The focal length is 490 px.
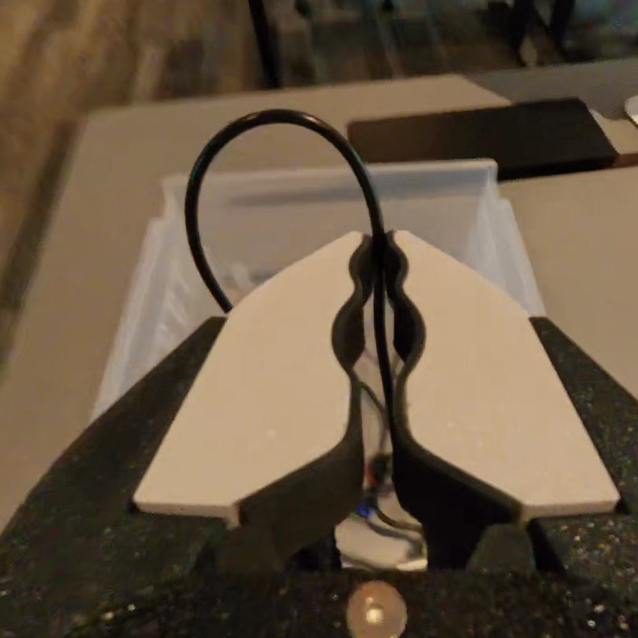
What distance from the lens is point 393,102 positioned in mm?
504

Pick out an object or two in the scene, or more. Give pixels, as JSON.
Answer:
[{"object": "clear bin", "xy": [486, 177]}]

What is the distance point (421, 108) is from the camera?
19.43 inches

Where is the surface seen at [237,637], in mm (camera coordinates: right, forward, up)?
(-7, 51, -30)

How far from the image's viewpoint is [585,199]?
402 millimetres

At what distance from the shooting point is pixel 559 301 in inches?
13.88

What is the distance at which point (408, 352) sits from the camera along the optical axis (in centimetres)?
9.8

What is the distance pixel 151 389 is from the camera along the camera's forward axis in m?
0.08

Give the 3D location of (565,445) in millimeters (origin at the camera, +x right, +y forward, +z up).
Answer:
(36, 67, -18)

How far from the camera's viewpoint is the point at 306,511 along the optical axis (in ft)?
0.24

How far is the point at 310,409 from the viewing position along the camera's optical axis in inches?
3.05
